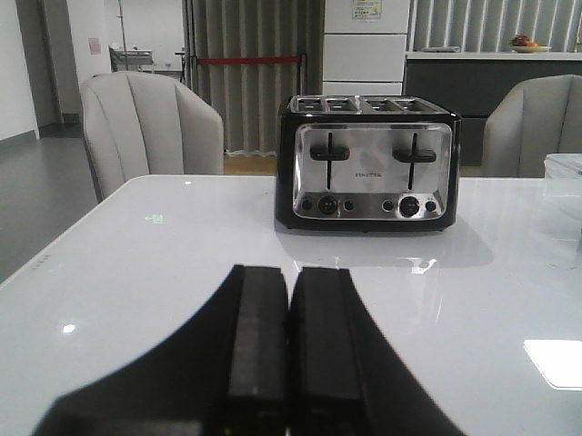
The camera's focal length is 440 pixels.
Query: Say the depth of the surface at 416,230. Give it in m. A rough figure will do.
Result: Its depth is about 0.64 meters.
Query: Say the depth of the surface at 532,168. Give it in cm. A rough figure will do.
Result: The depth is 167 centimeters.
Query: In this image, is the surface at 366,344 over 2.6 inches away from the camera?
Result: Yep.
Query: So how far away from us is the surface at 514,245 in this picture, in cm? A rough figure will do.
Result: I'd say 62 centimeters.
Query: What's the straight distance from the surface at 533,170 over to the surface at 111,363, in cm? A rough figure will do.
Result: Around 168 centimeters, point to point.
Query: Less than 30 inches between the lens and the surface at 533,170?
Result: Nope.
